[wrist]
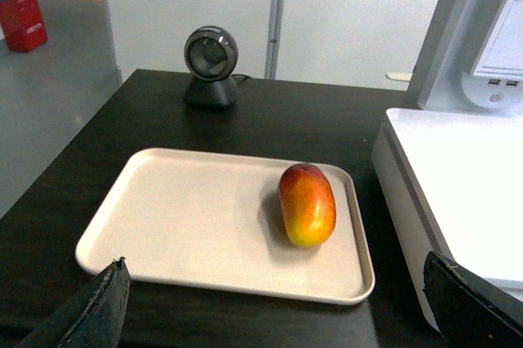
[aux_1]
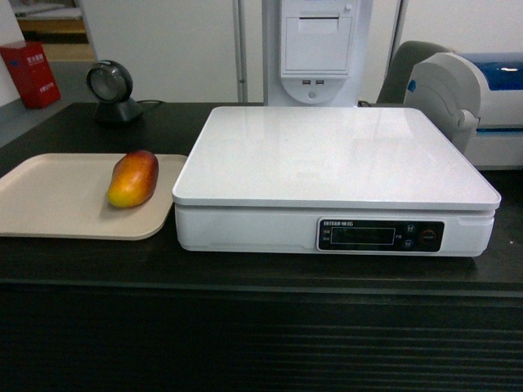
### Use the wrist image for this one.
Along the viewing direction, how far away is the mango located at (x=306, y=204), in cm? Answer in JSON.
{"answer_cm": 38.1}

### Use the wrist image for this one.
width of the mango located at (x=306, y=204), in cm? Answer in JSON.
{"answer_cm": 5.8}

